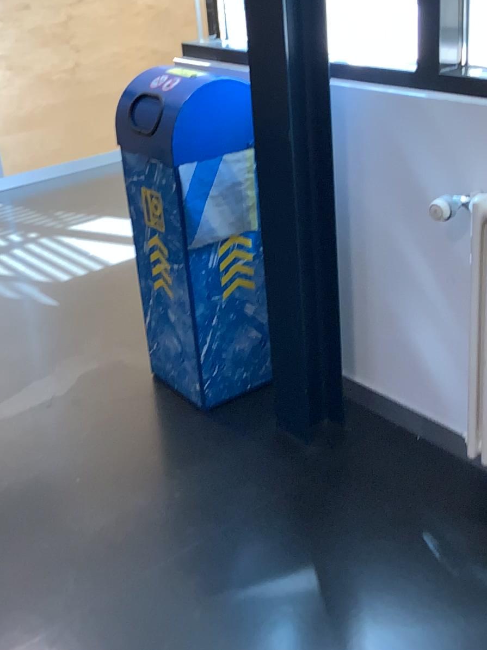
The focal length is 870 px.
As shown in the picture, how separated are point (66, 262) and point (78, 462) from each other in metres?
1.84

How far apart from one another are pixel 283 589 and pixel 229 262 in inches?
42.2

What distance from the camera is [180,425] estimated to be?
289cm

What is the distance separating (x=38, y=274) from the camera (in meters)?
4.24

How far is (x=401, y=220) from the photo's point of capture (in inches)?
97.0

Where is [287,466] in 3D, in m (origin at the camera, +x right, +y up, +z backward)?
(0.13, -0.42, -2.64)

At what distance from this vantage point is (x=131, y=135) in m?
2.63

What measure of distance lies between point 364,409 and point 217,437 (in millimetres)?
487

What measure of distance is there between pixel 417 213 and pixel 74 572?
1316mm

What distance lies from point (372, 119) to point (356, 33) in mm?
243

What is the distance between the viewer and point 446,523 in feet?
7.64

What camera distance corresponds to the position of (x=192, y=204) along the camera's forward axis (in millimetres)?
2652

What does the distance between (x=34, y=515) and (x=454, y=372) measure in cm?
125

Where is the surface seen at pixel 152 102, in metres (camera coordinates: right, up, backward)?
(-0.27, 0.67, -2.58)

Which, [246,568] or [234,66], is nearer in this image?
[246,568]

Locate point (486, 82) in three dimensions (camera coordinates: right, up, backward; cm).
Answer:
(61, 61, -212)

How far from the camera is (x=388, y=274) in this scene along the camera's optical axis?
8.50 ft

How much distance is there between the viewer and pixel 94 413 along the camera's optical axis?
3.00 m

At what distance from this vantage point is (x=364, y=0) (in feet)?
7.37
